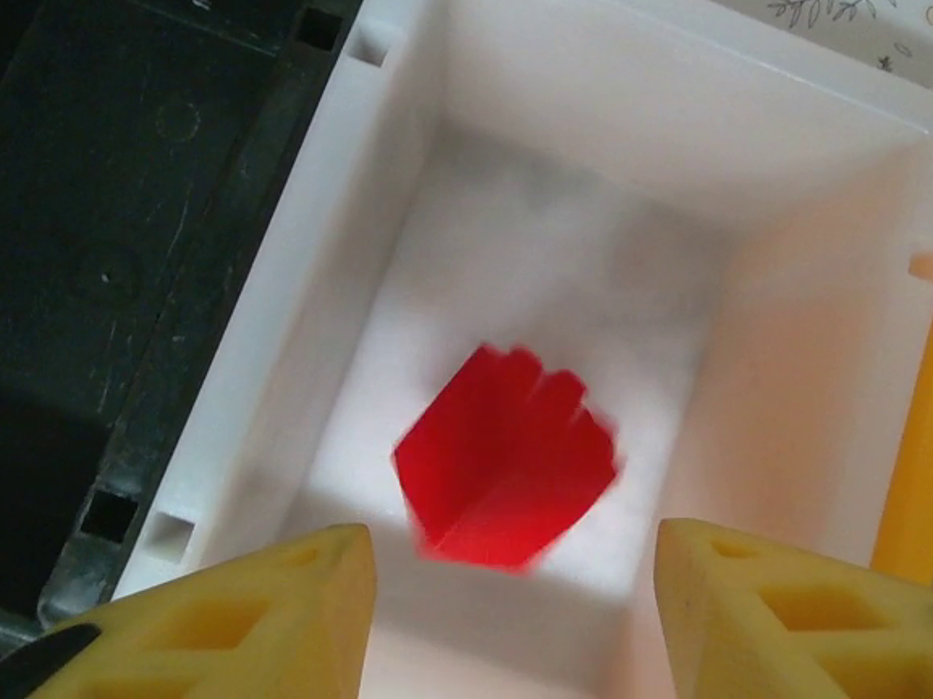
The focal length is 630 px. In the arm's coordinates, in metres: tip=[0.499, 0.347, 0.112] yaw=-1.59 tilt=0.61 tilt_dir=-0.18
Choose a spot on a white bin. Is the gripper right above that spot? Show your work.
White bin: pixel (561, 157)
Spot straight below the gripper: (490, 507)
Offset right in the image ≈ 0.025 m
Offset up in the image ≈ 0.096 m
Image right, in the arm's axes = (cos(yaw), sin(yaw)) = (cos(-1.59), sin(-1.59)) = (-0.019, -1.000)
Image up, in the arm's axes = (-sin(yaw), cos(yaw)) = (1.000, -0.019)
Move = offset right * image right + offset up * image up = 0.025 * (-0.019, -1.000) + 0.096 * (1.000, -0.019) = (0.096, -0.027) m
New position = tip + move = (0.499, 0.347) + (0.096, -0.027) = (0.595, 0.320) m
Length of the move = sqrt(0.096^2 + (-0.027)^2) = 0.100 m
Lined up (within 0.02 m)? 0.100 >= 0.02, so no
